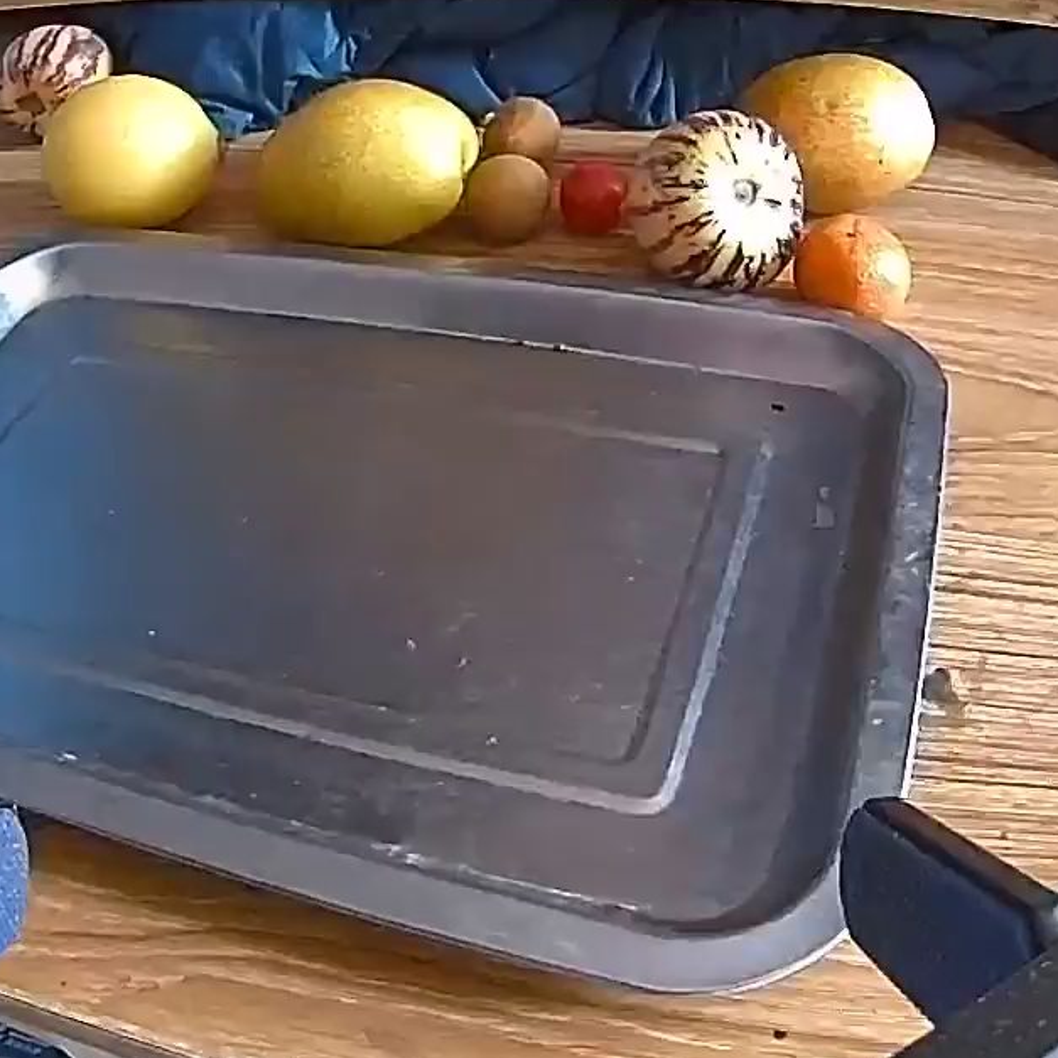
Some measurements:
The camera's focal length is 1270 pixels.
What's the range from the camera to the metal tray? 26.2 centimeters
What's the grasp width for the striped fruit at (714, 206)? 4.8 centimeters
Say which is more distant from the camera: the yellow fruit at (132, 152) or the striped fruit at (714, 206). the yellow fruit
